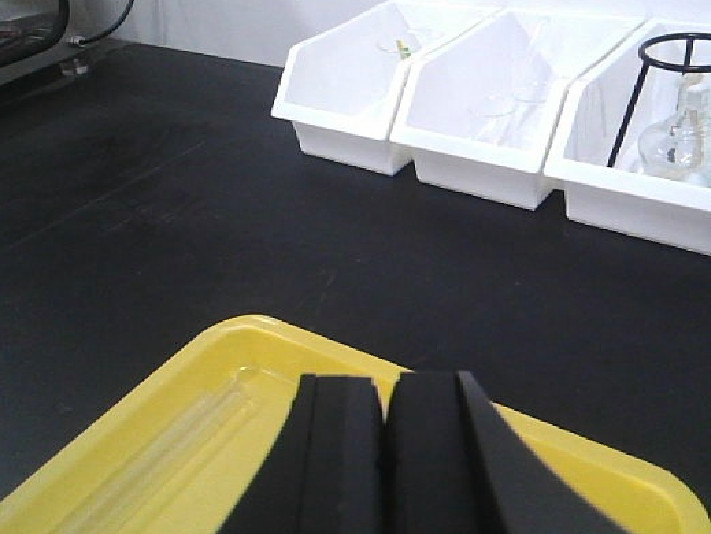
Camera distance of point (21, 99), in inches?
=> 41.5 inches.
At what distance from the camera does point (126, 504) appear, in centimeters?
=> 41.5 centimeters.
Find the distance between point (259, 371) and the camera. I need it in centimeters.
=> 48.7 centimeters.
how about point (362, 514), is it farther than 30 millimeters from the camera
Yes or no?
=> Yes.
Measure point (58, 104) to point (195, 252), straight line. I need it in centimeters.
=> 52.5 centimeters.
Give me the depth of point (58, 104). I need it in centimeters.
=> 101.1 centimeters.
